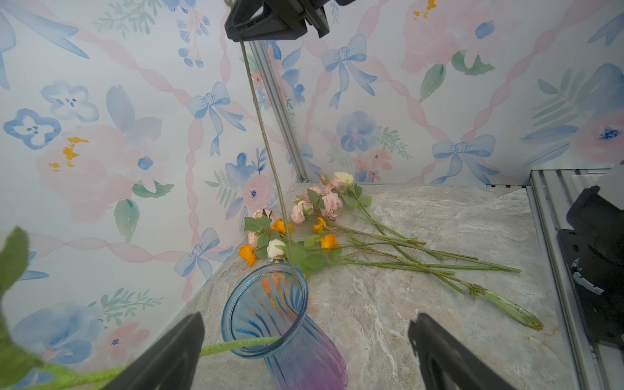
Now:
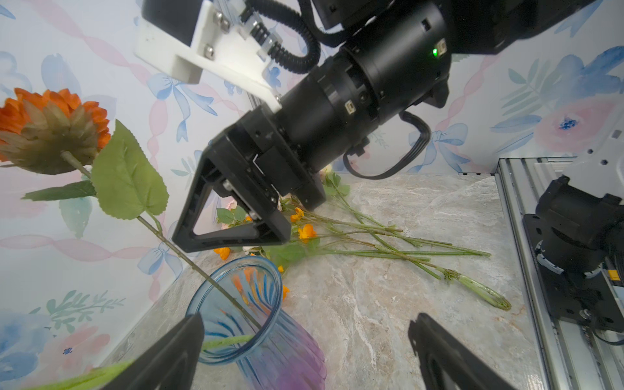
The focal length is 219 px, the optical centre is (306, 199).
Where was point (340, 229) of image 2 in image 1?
[361, 240]
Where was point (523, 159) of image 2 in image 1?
[558, 171]
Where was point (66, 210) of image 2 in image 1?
[119, 217]
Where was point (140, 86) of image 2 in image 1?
[181, 108]
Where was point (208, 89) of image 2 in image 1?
[238, 108]
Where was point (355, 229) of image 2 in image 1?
[377, 240]
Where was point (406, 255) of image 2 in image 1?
[429, 268]
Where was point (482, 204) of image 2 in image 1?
[511, 218]
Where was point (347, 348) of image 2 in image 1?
[369, 357]
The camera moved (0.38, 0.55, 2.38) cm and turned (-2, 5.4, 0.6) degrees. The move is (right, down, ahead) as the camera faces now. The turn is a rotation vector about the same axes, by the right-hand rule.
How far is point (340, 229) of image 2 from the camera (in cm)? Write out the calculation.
In image 1: (361, 240)
Lens distortion: small
Corrected for the turn = (361, 240) rotated by (2, -5.4, -0.6) degrees = (340, 231)
Disparity in y = 231 - 229 = 2 px, too small to triangulate
Depth ~ 54.9 cm
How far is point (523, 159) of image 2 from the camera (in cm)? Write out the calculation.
In image 1: (558, 171)
Lens distortion: small
Corrected for the turn = (558, 171) rotated by (2, -5.4, -0.6) degrees = (515, 164)
Disparity in x = 515 - 523 = -8 px, too small to triangulate
Depth ~ 55.9 cm
